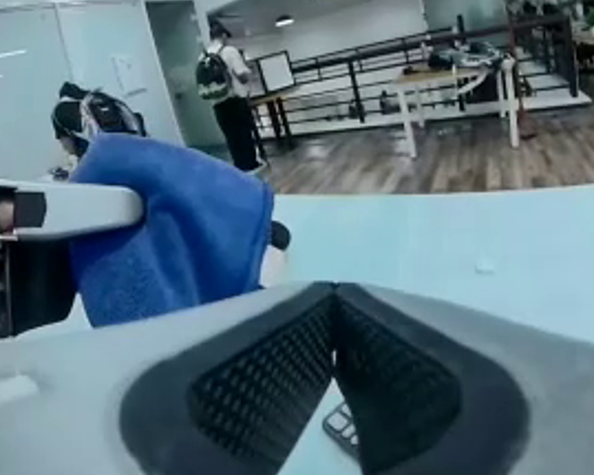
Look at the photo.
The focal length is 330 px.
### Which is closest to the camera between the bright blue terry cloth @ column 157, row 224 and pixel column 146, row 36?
the bright blue terry cloth @ column 157, row 224

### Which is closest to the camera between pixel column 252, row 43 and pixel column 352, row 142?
pixel column 352, row 142

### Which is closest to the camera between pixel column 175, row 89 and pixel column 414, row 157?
pixel column 414, row 157

